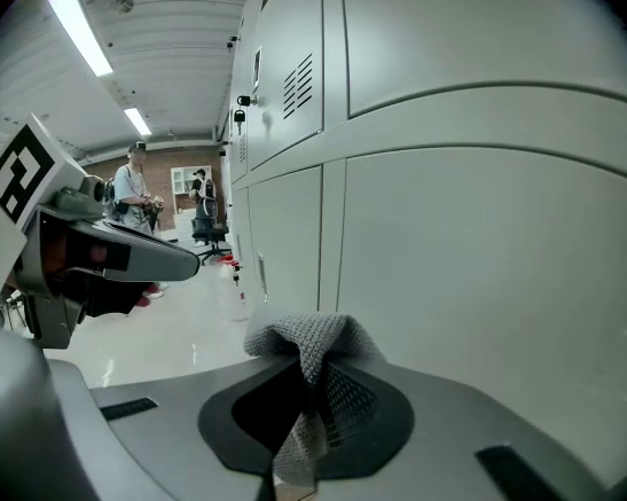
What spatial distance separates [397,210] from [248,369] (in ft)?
0.390

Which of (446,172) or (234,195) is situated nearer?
(446,172)

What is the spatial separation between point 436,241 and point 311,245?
125 mm

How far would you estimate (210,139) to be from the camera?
3.774m

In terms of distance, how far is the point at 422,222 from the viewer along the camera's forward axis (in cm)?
8.6

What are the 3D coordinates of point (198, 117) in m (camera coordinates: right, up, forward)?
(-2.497, 2.951, 2.914)

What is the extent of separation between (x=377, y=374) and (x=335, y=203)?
4.89 inches

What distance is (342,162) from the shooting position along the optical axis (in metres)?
0.129

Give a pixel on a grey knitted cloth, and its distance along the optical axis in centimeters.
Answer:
[315, 339], 8.5 centimeters

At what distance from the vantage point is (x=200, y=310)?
131.1 centimetres

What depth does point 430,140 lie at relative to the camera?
0.072 m

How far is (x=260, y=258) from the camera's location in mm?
369

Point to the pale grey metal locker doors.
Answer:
(501, 253)

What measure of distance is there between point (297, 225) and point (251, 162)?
230mm

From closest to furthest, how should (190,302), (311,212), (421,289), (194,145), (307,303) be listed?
1. (421,289)
2. (311,212)
3. (307,303)
4. (190,302)
5. (194,145)

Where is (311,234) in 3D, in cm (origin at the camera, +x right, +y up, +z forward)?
(-0.2, 1.7, 18.2)

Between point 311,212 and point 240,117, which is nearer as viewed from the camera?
point 311,212

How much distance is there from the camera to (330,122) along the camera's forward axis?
0.428ft

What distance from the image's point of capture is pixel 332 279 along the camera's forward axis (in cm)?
16.2
